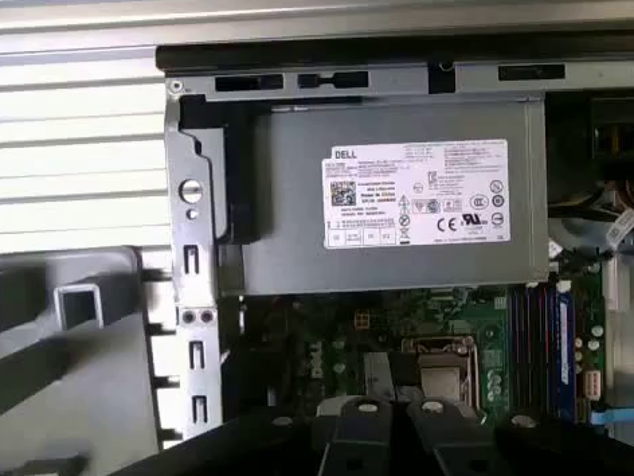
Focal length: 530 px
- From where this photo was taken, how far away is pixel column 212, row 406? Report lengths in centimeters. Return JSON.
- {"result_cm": 21.5}
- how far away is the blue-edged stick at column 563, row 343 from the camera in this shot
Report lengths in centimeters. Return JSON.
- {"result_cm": 34.1}
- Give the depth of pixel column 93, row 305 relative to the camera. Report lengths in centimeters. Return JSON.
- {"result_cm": 37.5}
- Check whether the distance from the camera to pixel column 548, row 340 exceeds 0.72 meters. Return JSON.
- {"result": false}
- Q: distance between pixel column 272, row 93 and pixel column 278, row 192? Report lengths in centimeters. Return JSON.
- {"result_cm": 4.0}
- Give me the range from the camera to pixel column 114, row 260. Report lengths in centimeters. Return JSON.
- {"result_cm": 38.5}
